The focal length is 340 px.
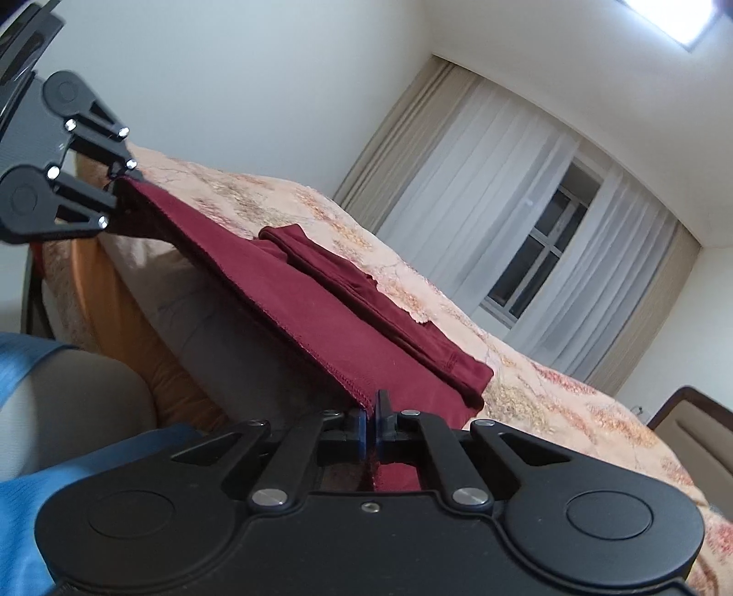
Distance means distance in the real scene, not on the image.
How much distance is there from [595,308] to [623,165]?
54.83 inches

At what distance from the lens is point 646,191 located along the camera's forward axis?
90.41 inches

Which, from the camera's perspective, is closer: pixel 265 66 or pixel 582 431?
pixel 582 431

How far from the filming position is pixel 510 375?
0.698 meters

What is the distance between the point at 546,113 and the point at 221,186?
3.172m

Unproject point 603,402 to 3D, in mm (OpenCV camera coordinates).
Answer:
(740, 280, 884)

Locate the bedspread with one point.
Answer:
(550, 394)

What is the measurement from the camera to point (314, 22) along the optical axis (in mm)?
1422

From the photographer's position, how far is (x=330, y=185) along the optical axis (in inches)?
115.96

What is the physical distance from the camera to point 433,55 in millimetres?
2642

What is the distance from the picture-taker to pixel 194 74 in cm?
115.9

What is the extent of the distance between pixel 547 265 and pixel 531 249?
0.242m

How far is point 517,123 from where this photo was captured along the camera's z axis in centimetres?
261.6

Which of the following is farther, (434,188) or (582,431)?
(434,188)

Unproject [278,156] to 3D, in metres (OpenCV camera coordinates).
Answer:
(-0.633, -1.090, 2.130)

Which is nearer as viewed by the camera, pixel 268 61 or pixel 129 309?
pixel 129 309

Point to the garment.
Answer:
(321, 317)

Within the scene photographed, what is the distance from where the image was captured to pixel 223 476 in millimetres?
60
